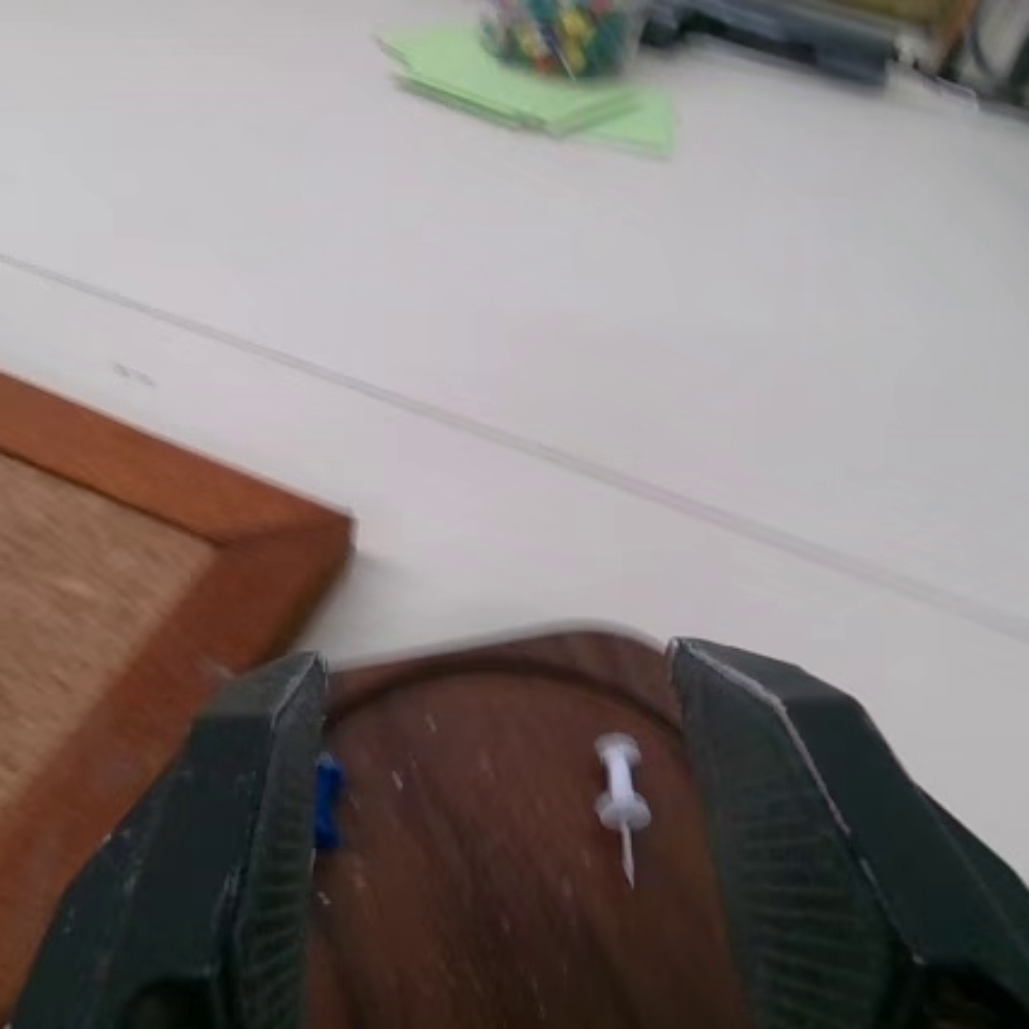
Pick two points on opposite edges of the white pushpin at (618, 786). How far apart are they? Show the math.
Real size ≈ 2.7 cm
Edges: (609, 733), (635, 878)
Size in the image = √((635 - 609)² + (878 - 733)²) = 147 px
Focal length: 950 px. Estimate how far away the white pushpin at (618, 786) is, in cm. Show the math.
Depth = focal length · real size / size in the image = 950 · 2.7 / 147 = 17.4 cm
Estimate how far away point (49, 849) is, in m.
0.146
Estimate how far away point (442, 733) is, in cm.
17.4
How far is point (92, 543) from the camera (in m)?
0.189
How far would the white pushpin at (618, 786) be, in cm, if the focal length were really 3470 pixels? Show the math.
Depth = focal length · real size / size in the image = 3470 · 2.7 / 147 = 63.7 cm
